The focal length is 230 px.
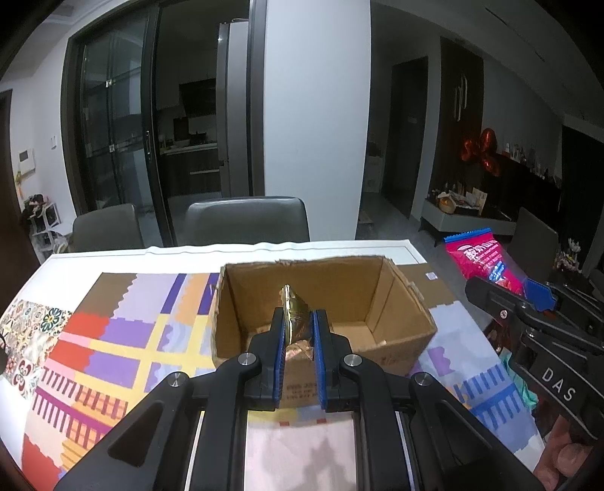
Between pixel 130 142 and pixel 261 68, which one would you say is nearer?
pixel 261 68

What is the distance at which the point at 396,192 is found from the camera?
2.946m

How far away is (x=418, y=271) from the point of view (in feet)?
1.799

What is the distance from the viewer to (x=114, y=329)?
0.352 meters

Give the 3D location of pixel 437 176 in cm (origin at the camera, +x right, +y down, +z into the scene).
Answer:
(148.6, -85.7, 207.0)

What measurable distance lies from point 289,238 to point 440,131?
221.9cm

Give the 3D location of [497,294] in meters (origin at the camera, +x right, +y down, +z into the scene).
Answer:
(0.115, 0.022, 0.097)

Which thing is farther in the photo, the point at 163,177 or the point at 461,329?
the point at 163,177

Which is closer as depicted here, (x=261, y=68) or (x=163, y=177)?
(x=261, y=68)

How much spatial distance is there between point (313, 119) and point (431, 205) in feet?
5.379

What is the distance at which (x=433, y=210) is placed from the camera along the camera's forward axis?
205.2 centimetres

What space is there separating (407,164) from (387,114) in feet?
3.242

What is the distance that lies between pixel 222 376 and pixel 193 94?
3695mm

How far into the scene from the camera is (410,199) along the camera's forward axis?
2.600 metres

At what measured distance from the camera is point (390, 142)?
115.11 inches

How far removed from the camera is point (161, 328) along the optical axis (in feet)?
1.232

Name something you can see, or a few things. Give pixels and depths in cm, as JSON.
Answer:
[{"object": "gold foil snack packet", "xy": [293, 317], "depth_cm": 10.7}, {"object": "tablecloth", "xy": [113, 340], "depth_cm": 32.9}, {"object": "pink packet", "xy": [483, 261], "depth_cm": 11.8}, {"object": "open cardboard box", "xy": [400, 298], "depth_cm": 28.7}]

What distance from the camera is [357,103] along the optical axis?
106.7 centimetres
